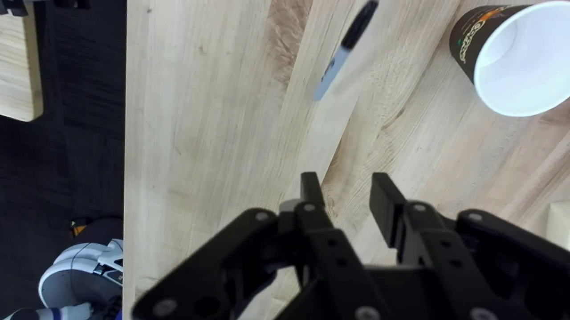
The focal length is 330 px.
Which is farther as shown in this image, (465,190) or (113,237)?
(113,237)

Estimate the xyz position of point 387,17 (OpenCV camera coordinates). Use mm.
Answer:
(105, -151, 343)

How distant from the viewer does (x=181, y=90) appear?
405mm

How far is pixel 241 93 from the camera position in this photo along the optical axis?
1.311 feet

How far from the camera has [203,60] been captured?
0.382 meters

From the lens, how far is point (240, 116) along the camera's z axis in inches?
16.40

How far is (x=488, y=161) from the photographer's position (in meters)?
0.429

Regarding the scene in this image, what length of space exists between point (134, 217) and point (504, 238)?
0.536 m

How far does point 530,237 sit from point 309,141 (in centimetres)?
32.9

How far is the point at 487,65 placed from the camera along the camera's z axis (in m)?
0.352

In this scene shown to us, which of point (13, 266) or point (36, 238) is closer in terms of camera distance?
point (36, 238)

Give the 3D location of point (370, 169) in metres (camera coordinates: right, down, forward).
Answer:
(0.113, 0.011, 0.448)

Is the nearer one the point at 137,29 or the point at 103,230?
the point at 137,29

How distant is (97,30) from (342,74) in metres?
1.271

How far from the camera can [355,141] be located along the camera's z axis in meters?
0.426

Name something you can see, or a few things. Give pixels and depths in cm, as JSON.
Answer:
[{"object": "marker", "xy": [336, 65], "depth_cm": 37.3}]

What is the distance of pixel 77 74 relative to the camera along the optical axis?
1374 mm

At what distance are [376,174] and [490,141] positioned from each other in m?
0.331
